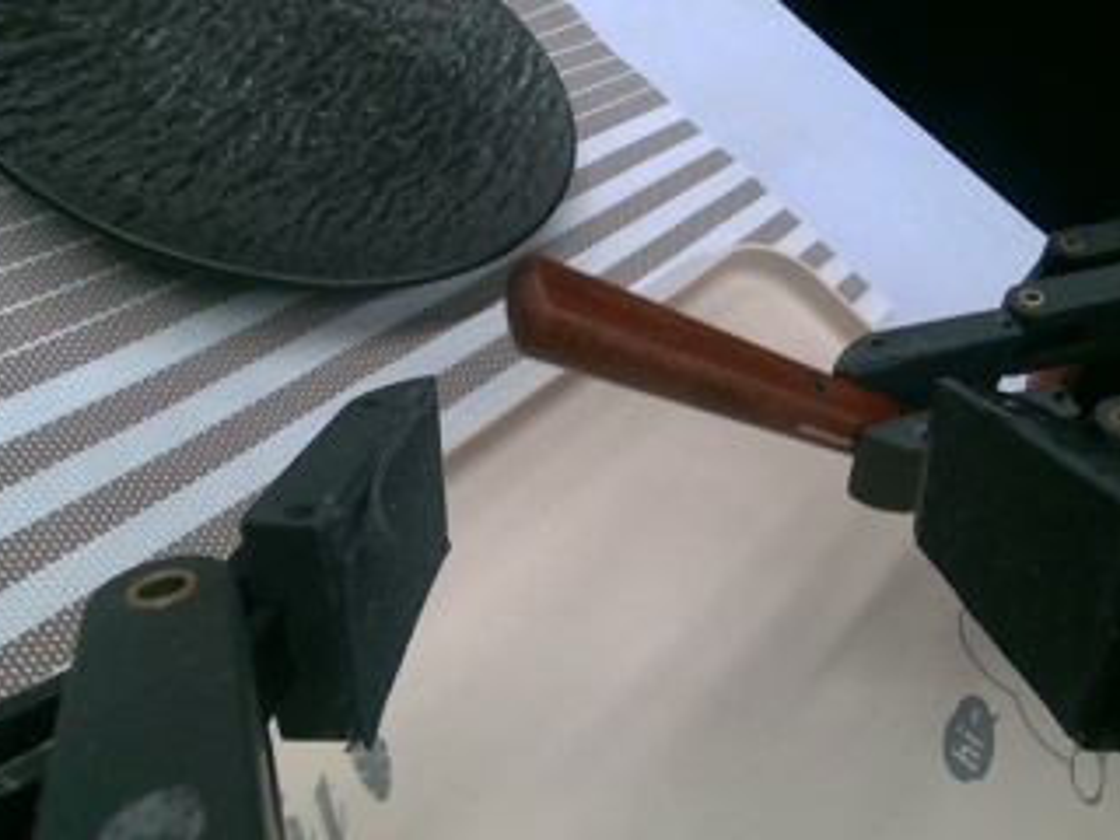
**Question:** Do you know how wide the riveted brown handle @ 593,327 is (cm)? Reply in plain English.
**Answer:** For the riveted brown handle @ 593,327, the width is 1.4 cm.

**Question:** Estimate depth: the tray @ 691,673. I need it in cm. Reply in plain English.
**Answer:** The tray @ 691,673 sits 22.4 cm from the camera.

